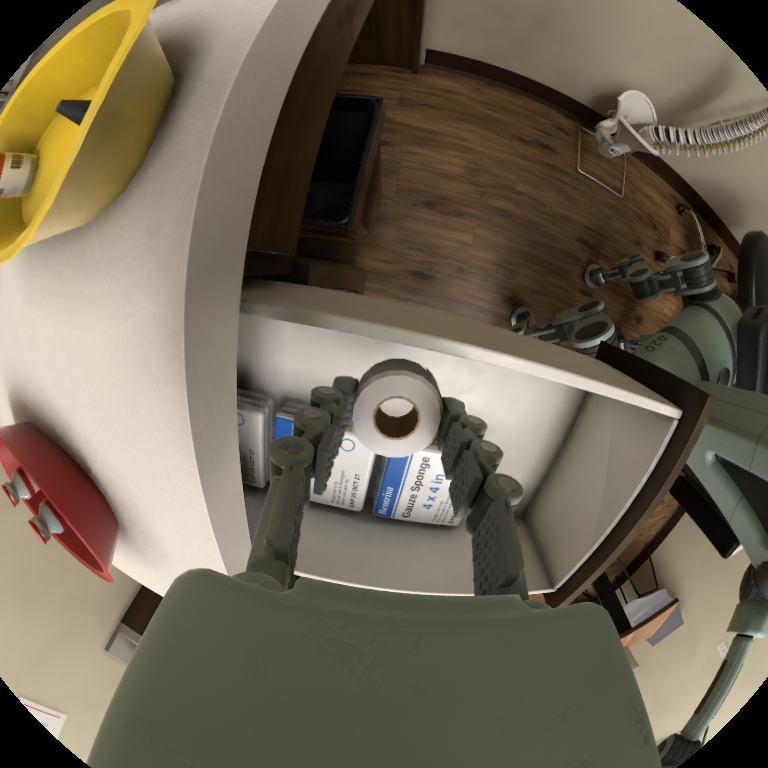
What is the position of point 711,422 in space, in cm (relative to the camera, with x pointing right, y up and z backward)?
(50.7, -6.0, -23.9)

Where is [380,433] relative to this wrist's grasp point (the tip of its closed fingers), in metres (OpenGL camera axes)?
(-0.009, -0.007, -0.004)

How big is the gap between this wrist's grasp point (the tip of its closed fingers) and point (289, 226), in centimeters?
16.0

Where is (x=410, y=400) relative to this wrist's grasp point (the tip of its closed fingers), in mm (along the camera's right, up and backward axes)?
(7, 10, 0)

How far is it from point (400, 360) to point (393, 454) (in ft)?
0.169

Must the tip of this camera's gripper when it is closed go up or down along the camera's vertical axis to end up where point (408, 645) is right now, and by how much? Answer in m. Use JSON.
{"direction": "down", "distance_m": 0.018}

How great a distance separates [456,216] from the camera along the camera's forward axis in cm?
79.0

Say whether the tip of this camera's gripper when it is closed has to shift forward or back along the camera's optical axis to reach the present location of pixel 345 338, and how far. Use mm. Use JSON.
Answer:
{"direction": "forward", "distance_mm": 112}

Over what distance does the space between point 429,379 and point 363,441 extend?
0.159 feet

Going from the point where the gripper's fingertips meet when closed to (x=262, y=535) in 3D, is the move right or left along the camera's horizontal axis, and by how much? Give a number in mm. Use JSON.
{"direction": "left", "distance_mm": 37}

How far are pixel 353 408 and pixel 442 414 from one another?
0.046 m

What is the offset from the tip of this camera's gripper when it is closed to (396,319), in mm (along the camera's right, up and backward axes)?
(0, 54, -6)

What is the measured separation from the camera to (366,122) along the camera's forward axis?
1.244ft

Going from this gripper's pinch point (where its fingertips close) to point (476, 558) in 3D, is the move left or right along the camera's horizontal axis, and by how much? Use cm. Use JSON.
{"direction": "right", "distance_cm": 2.4}

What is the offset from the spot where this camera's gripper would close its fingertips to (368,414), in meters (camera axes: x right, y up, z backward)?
(-0.015, 0.003, 0.000)

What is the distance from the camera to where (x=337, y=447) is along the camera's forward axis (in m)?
0.124

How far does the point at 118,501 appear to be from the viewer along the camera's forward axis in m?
0.116

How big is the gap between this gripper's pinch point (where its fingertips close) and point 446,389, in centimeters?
13.6

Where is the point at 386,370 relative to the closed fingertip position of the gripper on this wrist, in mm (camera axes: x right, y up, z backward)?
(-5, 25, 5)

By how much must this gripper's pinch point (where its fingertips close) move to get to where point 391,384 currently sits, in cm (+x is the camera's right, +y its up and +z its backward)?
(-0.3, 1.9, 0.6)
